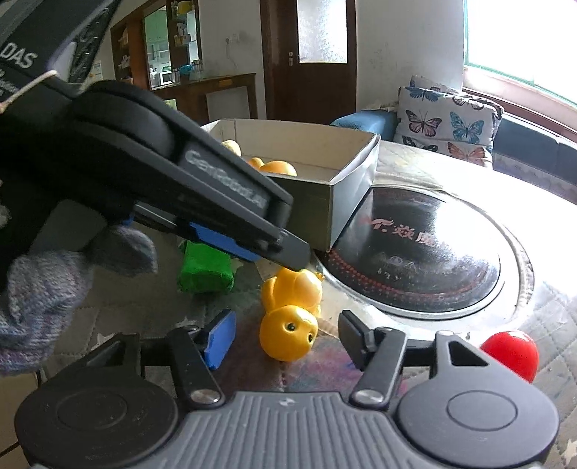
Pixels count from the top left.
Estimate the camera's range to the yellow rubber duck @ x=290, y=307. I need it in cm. 16.2 cm.
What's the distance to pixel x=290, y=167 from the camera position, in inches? 10.8 in.
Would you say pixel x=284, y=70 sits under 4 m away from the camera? Yep.
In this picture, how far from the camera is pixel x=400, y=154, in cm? 50.1 cm.
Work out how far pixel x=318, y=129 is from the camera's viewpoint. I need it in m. 0.390 m.
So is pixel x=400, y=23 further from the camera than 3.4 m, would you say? Nope.
